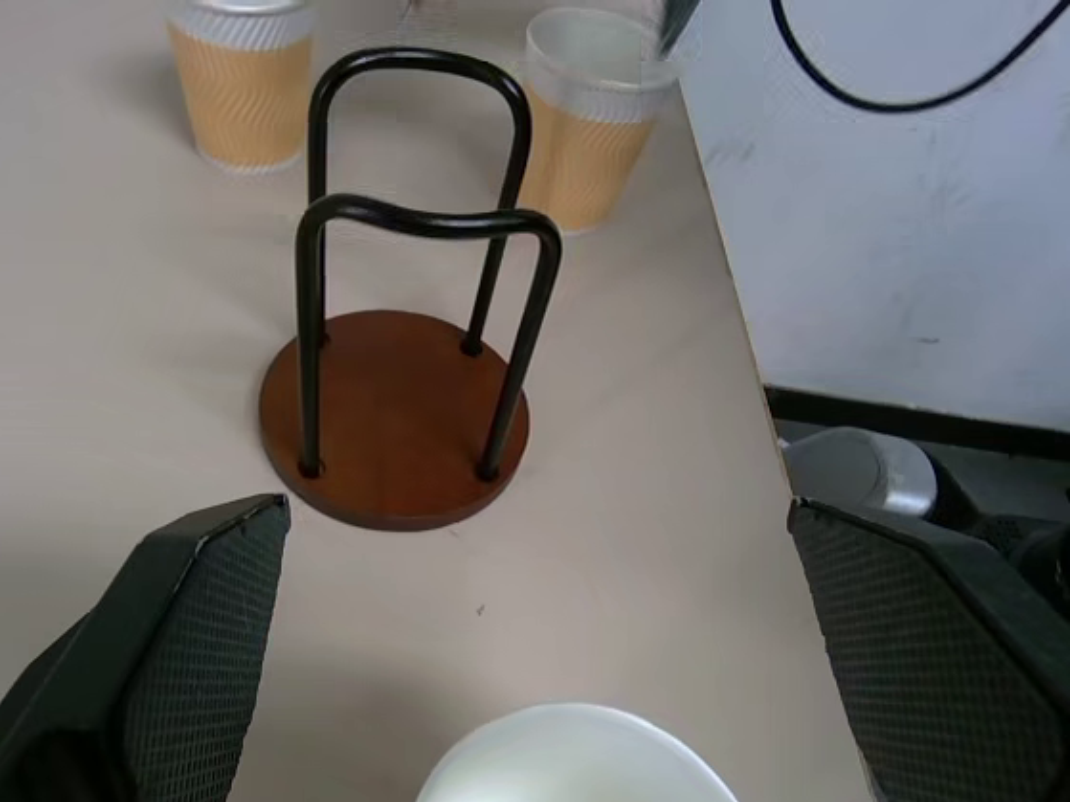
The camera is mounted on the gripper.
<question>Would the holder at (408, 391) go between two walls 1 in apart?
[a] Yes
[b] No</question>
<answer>b</answer>
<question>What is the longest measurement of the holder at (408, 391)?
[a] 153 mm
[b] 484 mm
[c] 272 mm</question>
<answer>a</answer>
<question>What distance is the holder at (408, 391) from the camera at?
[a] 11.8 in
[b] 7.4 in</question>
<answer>a</answer>
